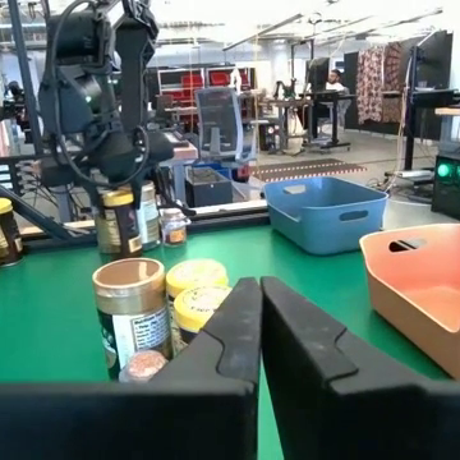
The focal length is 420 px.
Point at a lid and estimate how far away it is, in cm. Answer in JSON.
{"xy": [198, 300], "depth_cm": 29.9}
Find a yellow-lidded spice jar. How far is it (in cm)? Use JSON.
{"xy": [5, 237], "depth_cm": 69.1}
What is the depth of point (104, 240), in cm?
69.7
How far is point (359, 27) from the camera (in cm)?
468.0
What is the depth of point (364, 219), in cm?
64.3
